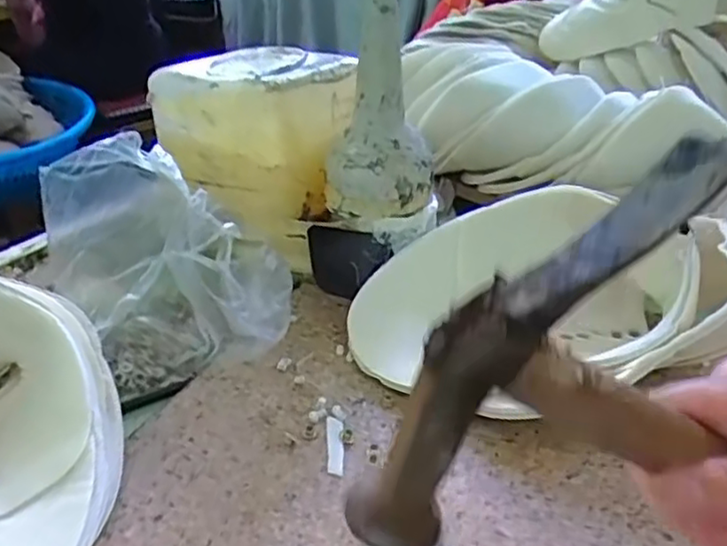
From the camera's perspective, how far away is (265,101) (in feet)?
1.69

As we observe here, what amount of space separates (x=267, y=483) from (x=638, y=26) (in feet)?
2.10

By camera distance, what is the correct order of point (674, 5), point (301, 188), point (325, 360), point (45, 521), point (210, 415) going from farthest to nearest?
point (674, 5) > point (301, 188) > point (325, 360) > point (210, 415) > point (45, 521)

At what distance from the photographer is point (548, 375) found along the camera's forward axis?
0.636ft

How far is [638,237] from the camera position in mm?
177

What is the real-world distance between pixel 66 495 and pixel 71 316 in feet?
0.40

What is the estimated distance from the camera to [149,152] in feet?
1.65

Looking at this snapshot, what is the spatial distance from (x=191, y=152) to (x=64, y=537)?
1.128 ft

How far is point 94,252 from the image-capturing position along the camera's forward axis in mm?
587

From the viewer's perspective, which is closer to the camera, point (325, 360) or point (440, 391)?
point (440, 391)

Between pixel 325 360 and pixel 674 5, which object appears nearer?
pixel 325 360

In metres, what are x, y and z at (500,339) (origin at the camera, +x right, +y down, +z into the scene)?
(0.037, 0.018, 0.183)

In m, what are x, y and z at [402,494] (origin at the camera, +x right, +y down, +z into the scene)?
(0.012, 0.067, 0.203)

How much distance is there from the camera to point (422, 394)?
0.19 metres

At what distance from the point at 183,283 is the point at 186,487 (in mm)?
152

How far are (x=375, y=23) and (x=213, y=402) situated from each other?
0.29m

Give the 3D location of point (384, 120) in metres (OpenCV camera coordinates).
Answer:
(0.016, -0.115, 0.511)

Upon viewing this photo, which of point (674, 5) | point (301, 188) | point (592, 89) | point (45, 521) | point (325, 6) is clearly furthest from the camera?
point (325, 6)

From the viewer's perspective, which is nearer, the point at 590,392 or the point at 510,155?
the point at 590,392

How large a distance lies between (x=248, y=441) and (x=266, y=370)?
0.07 meters

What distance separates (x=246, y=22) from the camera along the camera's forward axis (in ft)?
7.00

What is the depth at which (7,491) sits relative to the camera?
341 millimetres

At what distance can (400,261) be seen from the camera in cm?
49.9
